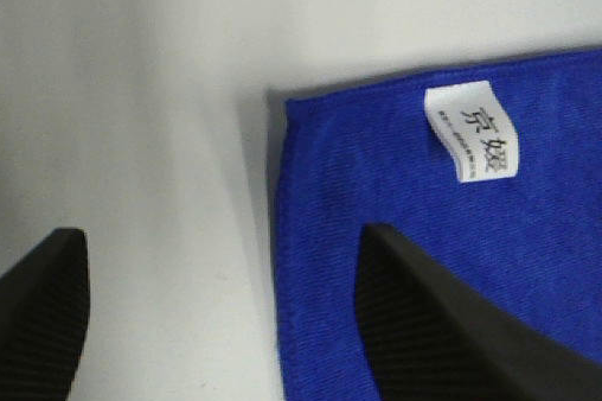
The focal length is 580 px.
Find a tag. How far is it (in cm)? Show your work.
Pixel: (471, 129)
Endpoints: (452, 86), (498, 178)
Size in the image = √((498 − 452)² + (178 − 86)²) = 103 px
Physical size ≈ 3.3 cm
Distance = focal length × physical size / size in the image = 580 × 3.3 / 103 = 18.6 cm
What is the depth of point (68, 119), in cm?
16.0
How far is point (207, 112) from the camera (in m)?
0.173
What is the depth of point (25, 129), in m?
0.156
